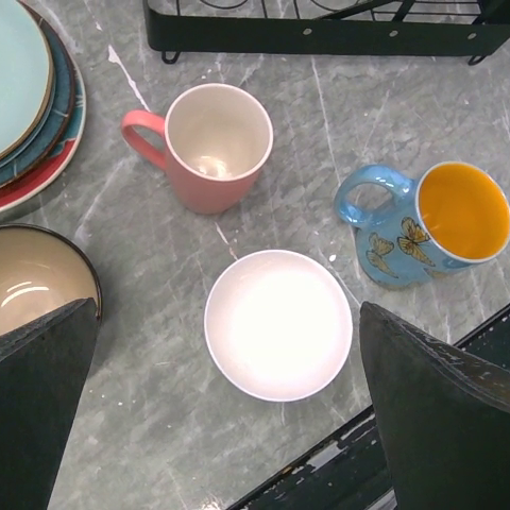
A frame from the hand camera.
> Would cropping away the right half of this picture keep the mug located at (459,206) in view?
No.
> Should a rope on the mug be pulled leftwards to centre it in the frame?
Yes.
